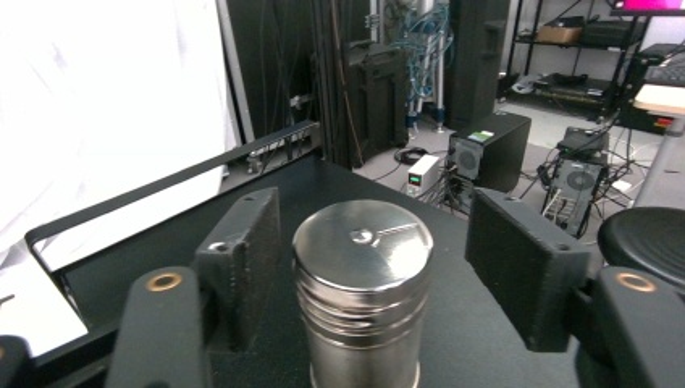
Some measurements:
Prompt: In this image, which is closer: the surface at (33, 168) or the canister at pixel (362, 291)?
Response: Closer: the canister at pixel (362, 291)

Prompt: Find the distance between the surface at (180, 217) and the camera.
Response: Roughly 0.8 ft.

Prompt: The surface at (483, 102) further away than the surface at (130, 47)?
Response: yes

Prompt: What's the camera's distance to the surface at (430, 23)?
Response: Around 6.6 ft.

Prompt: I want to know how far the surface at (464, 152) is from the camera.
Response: The camera is 4.8 ft from the surface at (464, 152).

